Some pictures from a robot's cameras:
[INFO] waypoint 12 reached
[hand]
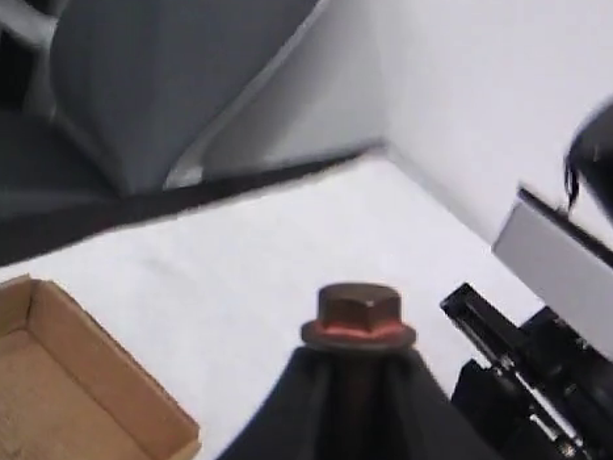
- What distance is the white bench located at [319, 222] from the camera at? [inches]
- 23.0 inches
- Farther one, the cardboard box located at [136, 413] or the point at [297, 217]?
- the point at [297, 217]
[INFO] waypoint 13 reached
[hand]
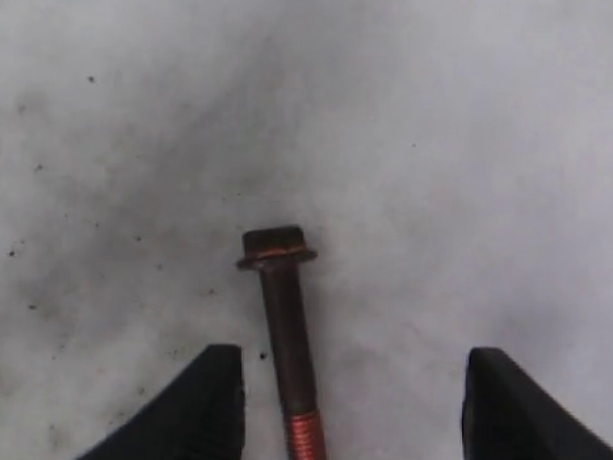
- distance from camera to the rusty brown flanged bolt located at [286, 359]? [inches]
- 6.4 inches
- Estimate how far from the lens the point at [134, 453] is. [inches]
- 3.2 inches
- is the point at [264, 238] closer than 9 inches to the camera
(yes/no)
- yes
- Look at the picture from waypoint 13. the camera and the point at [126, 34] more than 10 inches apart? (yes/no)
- no
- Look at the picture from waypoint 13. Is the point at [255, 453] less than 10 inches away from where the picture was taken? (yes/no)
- yes
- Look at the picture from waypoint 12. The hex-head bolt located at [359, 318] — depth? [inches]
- 4.1 inches
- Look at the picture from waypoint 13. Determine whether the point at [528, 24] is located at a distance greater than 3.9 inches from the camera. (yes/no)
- yes
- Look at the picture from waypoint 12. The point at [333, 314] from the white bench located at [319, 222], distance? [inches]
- 18.9 inches
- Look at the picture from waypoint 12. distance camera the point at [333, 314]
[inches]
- 4.2 inches
